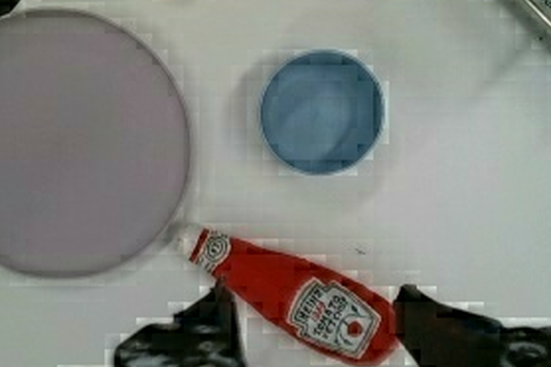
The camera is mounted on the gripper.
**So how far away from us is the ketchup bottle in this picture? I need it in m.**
Approximately 0.540 meters.

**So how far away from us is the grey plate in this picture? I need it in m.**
Approximately 0.566 meters.

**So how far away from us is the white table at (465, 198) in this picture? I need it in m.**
Approximately 0.594 meters.

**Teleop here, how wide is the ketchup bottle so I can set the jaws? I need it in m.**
Approximately 0.063 meters.

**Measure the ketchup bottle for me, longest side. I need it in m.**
Approximately 0.195 meters.

